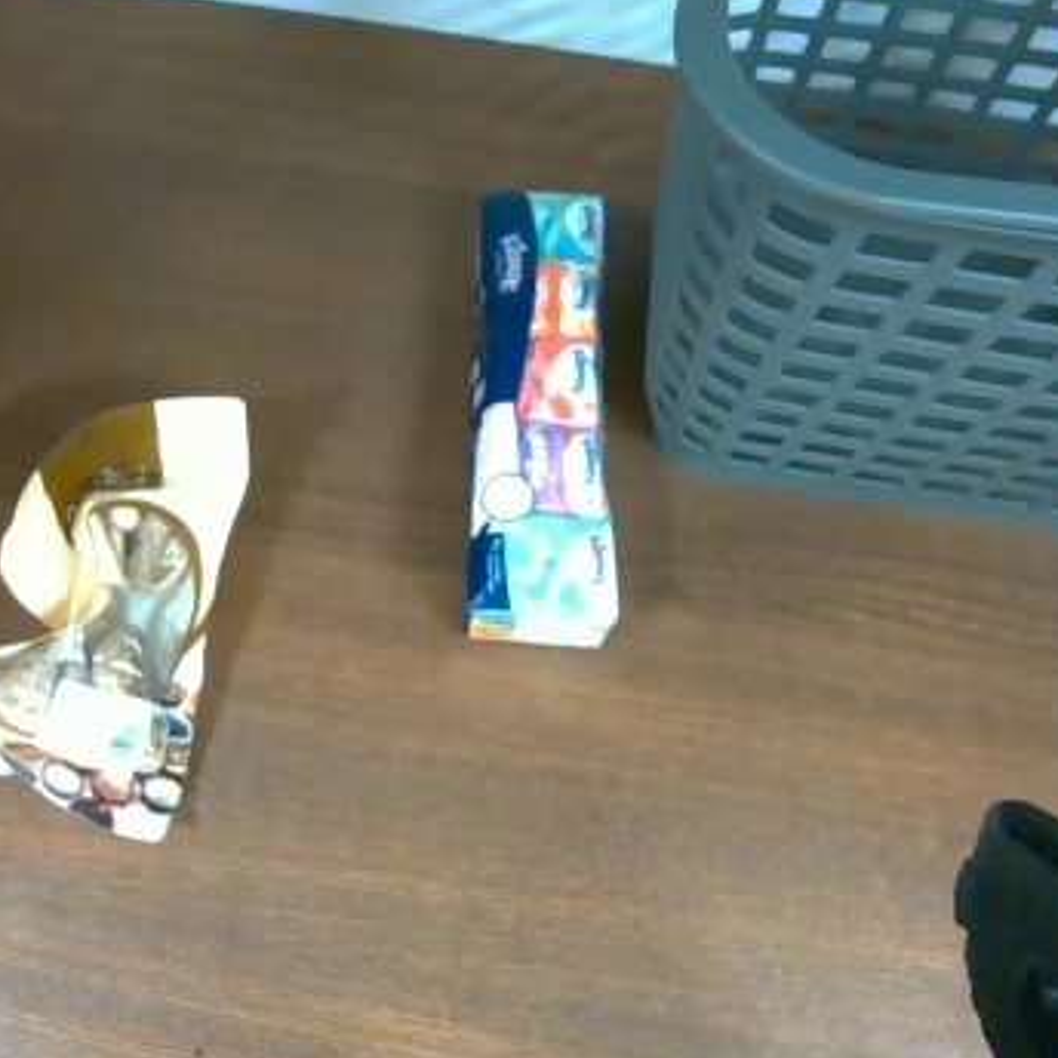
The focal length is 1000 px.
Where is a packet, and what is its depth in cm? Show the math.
Location: (63, 711)
Endpoints: (10, 773), (178, 399)
Apparent size = √((178 − 10)² + (773 − 399)²) = 410 px
Physical size ≈ 19.3 cm
Distance = focal length × physical size ÷ apparent size = 1000 × 19.3 ÷ 410 = 47.1 cm
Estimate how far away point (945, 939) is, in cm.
47.8
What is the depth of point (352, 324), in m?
0.613
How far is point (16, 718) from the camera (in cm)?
45.4
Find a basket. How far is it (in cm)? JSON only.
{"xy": [970, 333], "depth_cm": 41.6}
